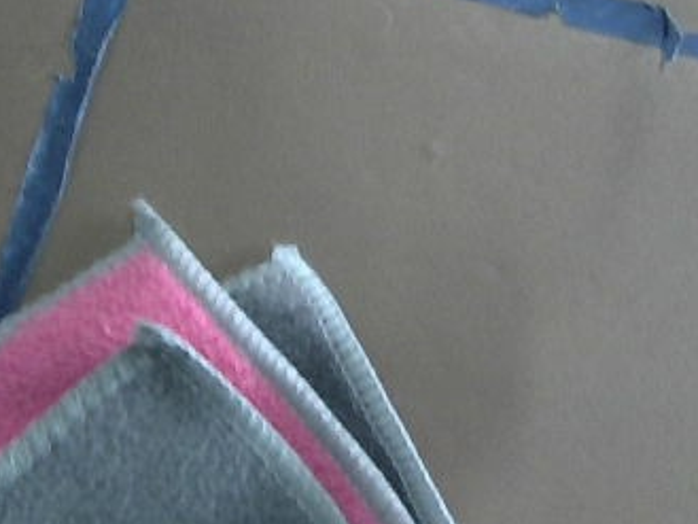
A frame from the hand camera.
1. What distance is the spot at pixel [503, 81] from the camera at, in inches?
I'd estimate 8.8 inches.
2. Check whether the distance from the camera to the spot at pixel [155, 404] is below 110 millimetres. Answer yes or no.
No.
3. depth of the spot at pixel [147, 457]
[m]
That's 0.202 metres.
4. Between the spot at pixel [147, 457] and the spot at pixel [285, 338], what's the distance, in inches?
Somewhere around 1.5 inches.
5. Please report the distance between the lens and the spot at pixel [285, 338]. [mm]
Around 213 millimetres.
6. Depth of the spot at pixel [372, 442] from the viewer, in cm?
21.0 centimetres from the camera.
